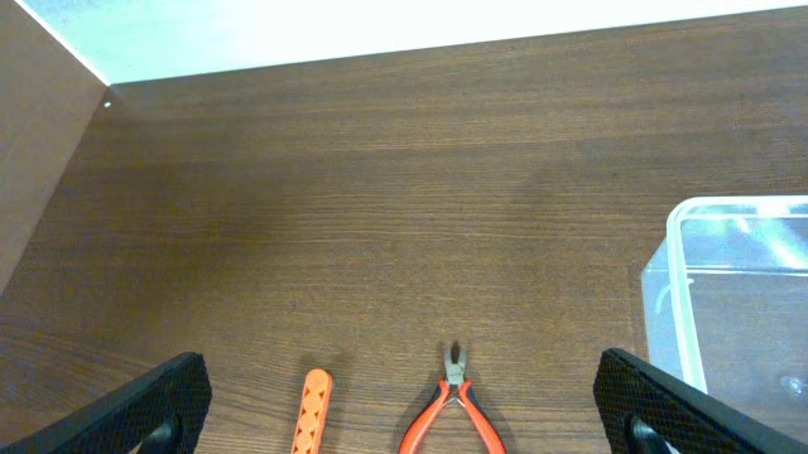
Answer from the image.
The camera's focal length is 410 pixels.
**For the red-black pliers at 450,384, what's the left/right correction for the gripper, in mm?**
right: 34

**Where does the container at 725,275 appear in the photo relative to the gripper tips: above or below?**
above

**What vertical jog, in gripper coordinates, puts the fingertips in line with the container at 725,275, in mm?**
down: 100

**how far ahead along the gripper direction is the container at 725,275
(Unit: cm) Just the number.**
19.7

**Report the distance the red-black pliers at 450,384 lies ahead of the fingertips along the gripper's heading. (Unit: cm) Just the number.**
16.0

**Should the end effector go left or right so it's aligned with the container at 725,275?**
right

